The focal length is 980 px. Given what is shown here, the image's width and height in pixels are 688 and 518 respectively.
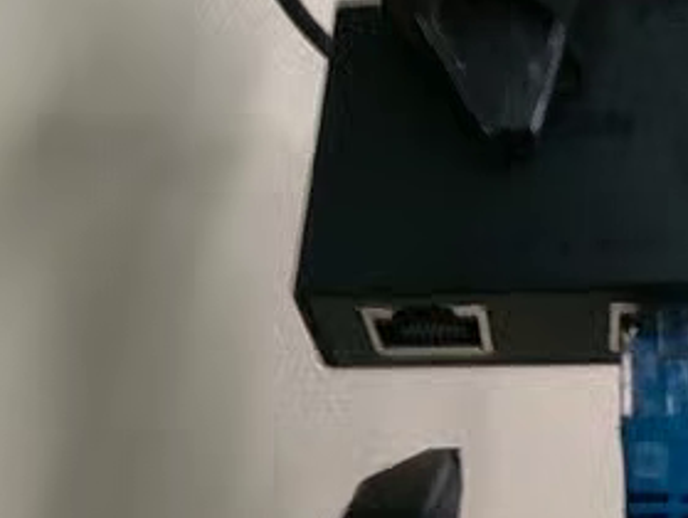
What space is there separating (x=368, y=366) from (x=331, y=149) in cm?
2.8

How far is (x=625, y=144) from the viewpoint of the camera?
0.116m

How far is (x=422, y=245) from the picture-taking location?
11.6 centimetres

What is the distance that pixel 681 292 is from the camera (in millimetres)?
107

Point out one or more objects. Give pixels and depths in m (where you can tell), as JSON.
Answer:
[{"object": "black box", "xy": [556, 191], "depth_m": 0.115}, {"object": "blue cable", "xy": [674, 514]}]

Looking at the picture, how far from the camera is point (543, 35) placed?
0.409ft

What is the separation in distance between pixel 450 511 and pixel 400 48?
6.5 centimetres

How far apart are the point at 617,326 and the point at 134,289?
0.517ft

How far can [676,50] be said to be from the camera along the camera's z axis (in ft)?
0.402

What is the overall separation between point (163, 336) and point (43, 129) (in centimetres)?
5.9

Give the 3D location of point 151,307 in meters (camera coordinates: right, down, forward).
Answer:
(-0.046, 0.012, 0.247)

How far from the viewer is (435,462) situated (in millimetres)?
93

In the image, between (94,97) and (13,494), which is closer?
(13,494)

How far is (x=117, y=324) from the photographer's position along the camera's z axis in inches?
9.30

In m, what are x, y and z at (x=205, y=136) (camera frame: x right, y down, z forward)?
(-0.039, -0.035, 0.301)

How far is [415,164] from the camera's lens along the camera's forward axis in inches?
4.79

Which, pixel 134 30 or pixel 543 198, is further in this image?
pixel 134 30

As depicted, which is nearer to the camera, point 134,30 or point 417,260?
point 417,260
